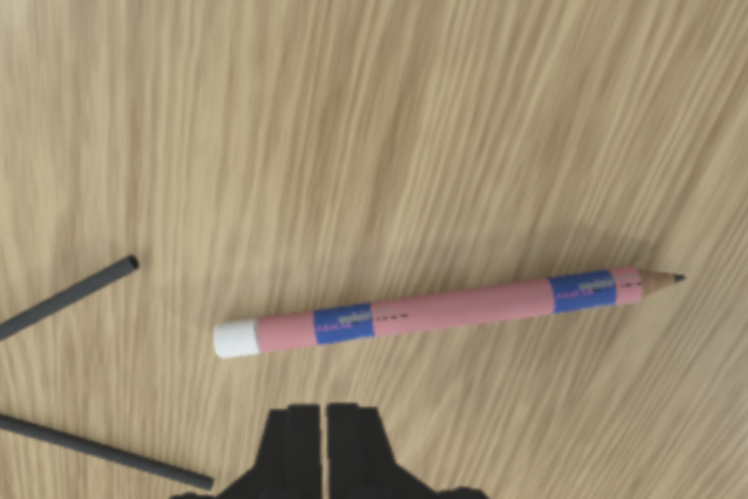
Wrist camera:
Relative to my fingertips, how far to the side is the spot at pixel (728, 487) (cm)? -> Right: 14.1 centimeters.
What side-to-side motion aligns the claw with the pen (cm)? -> Right: 3.2 centimeters.
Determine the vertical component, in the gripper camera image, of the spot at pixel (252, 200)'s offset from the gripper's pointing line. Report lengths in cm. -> Up: 2.8 centimeters.
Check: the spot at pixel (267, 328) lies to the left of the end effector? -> Yes.
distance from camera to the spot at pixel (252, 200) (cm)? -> Approx. 16.4 centimeters.
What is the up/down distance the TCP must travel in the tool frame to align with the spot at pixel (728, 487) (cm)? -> Down: 8.0 centimeters.
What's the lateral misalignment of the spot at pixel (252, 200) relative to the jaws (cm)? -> Left: 1.8 centimeters.
